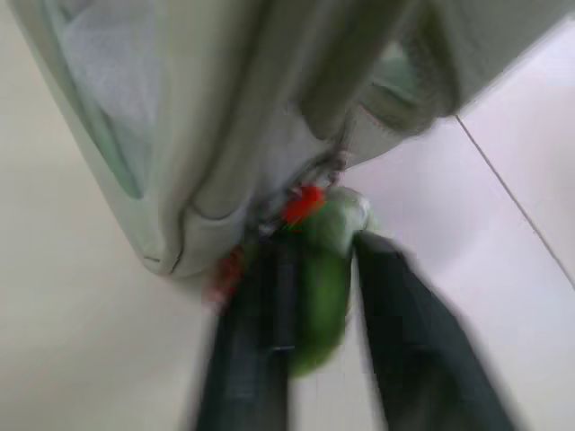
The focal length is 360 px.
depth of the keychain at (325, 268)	3 inches
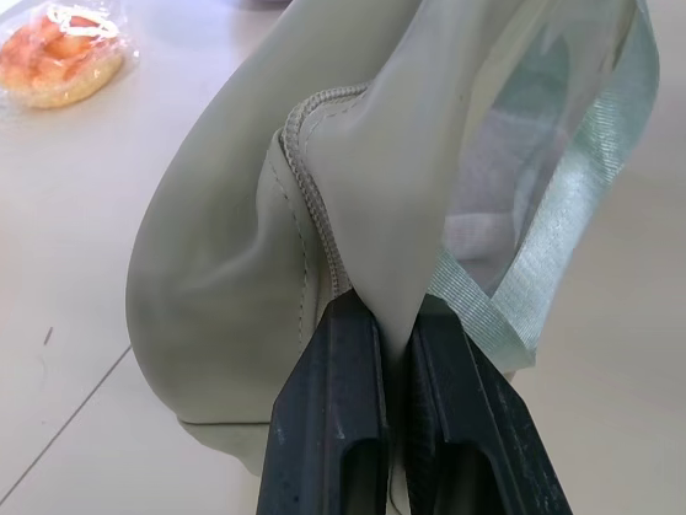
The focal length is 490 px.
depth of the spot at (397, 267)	3 inches
